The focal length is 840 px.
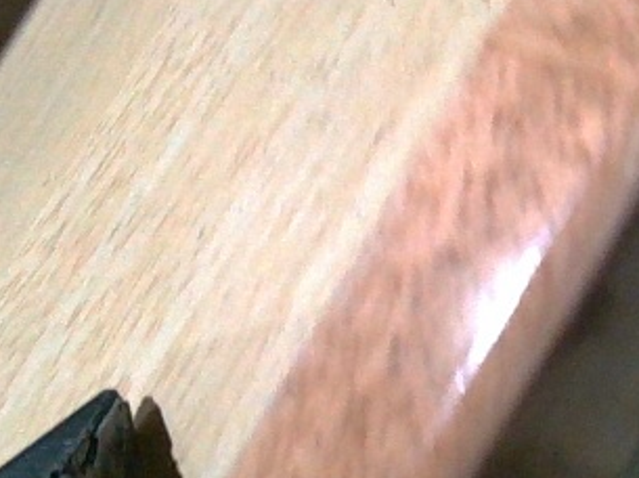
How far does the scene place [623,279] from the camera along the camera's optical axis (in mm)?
68

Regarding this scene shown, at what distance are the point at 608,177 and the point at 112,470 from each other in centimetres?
6.2

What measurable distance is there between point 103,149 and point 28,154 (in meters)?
0.021

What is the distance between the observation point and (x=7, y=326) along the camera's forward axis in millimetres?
134

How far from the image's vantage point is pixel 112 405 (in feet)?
0.310

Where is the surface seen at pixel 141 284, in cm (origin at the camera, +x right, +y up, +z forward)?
(-2.4, -0.6, 11.8)

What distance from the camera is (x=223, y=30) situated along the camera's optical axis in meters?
0.126

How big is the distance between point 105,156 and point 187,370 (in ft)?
0.145

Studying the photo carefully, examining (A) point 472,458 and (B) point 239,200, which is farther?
(B) point 239,200

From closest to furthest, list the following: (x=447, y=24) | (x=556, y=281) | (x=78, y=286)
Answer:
(x=556, y=281), (x=447, y=24), (x=78, y=286)

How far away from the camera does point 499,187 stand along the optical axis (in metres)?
0.068

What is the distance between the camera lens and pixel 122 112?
0.443 ft

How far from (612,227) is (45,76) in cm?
11.8

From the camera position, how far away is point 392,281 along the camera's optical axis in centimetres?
7.0

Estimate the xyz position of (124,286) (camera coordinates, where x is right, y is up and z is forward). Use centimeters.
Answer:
(-2.7, -0.7, 12.0)

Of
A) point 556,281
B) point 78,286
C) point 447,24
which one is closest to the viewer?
point 556,281

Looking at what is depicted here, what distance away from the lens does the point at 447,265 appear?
68mm

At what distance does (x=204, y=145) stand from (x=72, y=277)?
0.095 ft

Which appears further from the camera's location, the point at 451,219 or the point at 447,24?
the point at 447,24

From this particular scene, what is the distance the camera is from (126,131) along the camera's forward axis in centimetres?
13.3

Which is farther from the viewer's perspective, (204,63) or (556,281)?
(204,63)

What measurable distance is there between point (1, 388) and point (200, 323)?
41 millimetres

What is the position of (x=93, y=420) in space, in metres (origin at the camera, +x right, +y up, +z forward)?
(-0.024, -0.020, 0.092)
